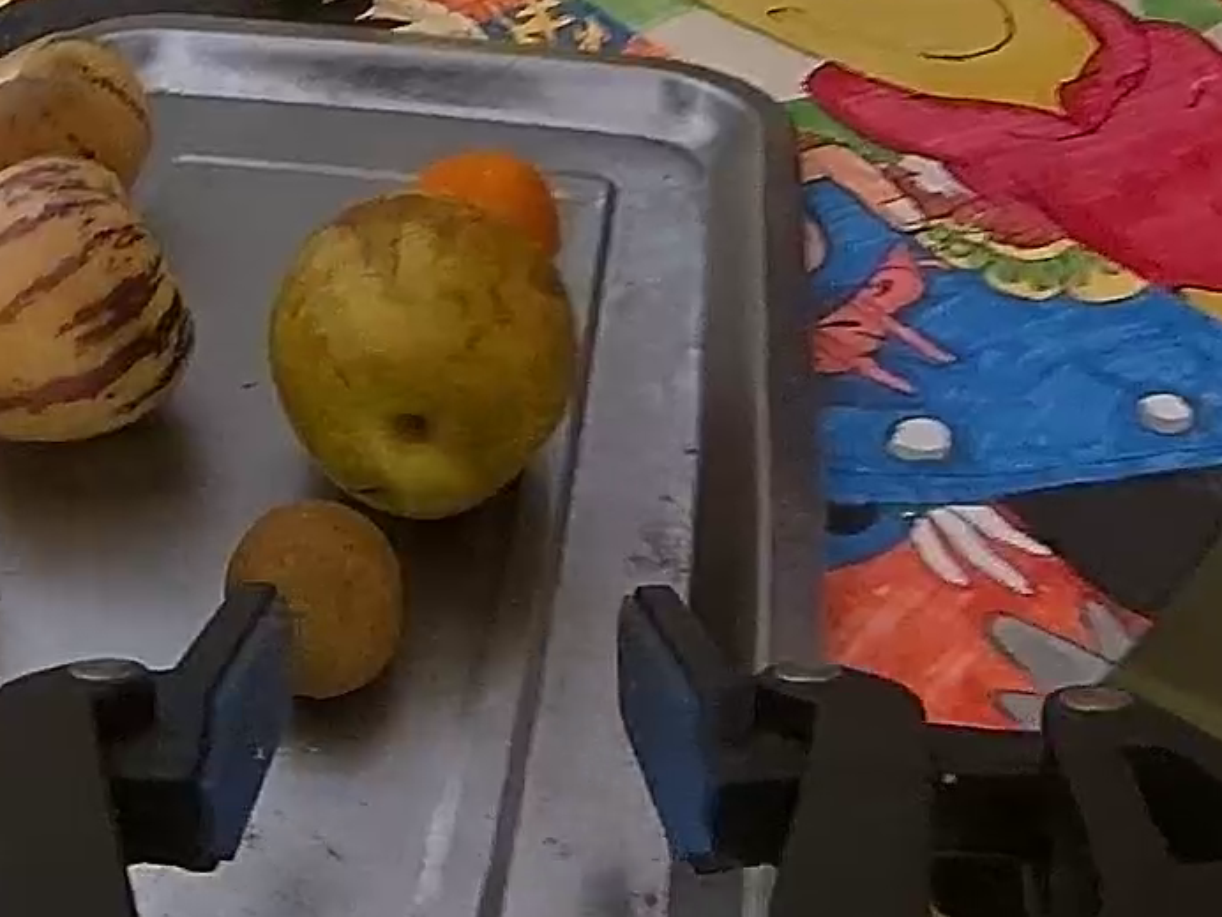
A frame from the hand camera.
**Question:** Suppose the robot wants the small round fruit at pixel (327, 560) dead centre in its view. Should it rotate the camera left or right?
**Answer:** left

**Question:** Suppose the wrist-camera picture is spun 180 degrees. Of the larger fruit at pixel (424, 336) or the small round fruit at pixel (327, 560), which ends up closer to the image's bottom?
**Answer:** the larger fruit

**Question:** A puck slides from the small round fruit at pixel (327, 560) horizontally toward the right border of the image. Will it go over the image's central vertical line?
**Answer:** yes

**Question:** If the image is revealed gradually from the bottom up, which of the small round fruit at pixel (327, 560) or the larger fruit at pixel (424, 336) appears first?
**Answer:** the small round fruit

